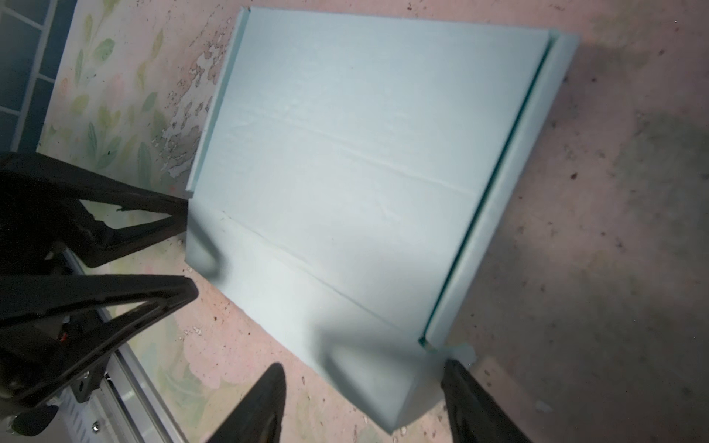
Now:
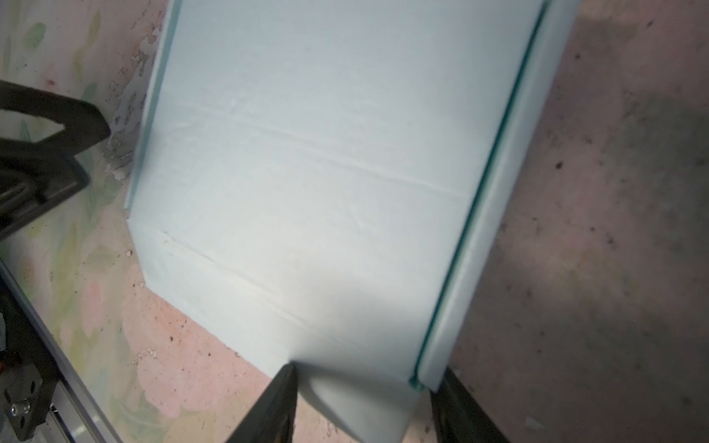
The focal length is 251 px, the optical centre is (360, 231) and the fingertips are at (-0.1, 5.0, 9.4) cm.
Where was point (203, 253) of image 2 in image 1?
[252, 229]
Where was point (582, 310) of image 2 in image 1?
[591, 306]
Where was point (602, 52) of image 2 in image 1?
[616, 76]
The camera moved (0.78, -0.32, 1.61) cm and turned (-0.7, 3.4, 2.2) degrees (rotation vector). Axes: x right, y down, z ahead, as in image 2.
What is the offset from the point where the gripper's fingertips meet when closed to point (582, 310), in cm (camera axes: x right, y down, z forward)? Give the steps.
In image 1: (591, 306)
Lens distortion: small
Without the rotation = (591, 306) rotated by (0.7, -3.4, -2.2) degrees = (567, 291)
Parallax in y = 291 - 310 = -19 px
Pixels from centre = 291 - 231 = 60 px
Depth = (focal length * move down - pixels from centre * move ahead) / parallax = (251 * (-0.32) - 60 * 1.61) / (-19) = (-80.32 - 96.6) / (-19) = -176.92 / (-19) = 9.3 cm
Right of the camera: about 8.3 cm
Down from the camera: about 2.7 cm
From the fingertips = (right, down, depth) - fingertips = (8.3, 2.7, 9.3) - (-0.1, 5.0, 9.4) = (8.4, -2.3, -0.1) cm
Between the fingers? no
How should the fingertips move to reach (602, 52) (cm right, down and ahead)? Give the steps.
In image 1: (616, 76)
Lens distortion: small
Without the rotation = (616, 76) rotated by (0.7, -3.4, -2.2) degrees = (583, 71)
Parallax in x = 583 - 602 = -19 px
Pixels from centre = 583 - 360 = 223 px
Depth = (focal length * move right - pixels from centre * move ahead) / parallax = (251 * 0.78 - 223 * 1.61) / (-19) = (195.78 - 359.03) / (-19) = -163.25 / (-19) = 8.6 cm
Right of the camera: about 8.3 cm
Down from the camera: about -5.8 cm
From the fingertips = (right, down, depth) - fingertips = (8.3, -5.8, 8.6) - (-0.1, 5.0, 9.4) = (8.4, -10.8, -0.8) cm
Between the fingers? no
